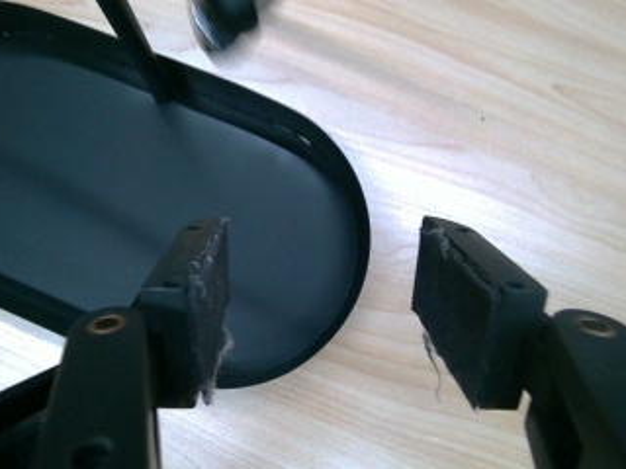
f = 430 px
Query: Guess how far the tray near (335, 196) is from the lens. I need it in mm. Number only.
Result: 250
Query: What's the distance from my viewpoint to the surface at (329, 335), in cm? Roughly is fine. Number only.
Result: 22
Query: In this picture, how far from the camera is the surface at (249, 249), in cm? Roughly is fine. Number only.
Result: 24
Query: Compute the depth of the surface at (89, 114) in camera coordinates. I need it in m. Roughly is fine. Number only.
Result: 0.25
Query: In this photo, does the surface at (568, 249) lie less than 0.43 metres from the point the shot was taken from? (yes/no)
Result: yes
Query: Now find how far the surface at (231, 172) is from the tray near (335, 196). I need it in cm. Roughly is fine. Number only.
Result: 6
